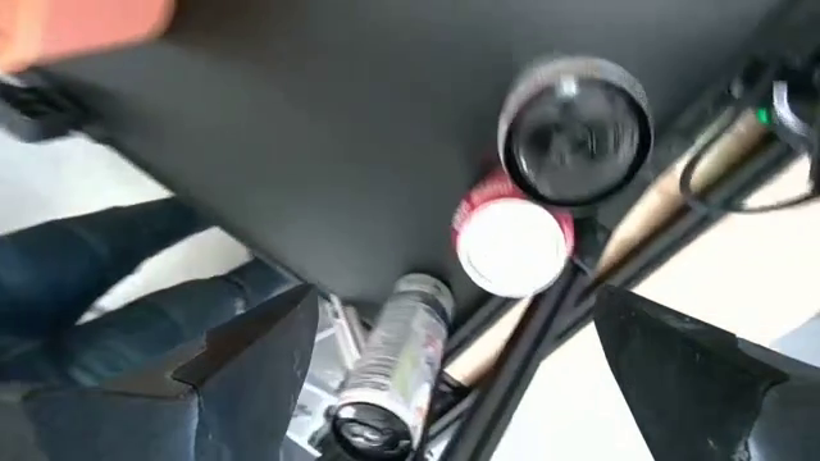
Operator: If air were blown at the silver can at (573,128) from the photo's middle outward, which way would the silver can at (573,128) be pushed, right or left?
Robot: Right
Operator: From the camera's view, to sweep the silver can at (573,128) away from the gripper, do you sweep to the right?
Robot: Yes
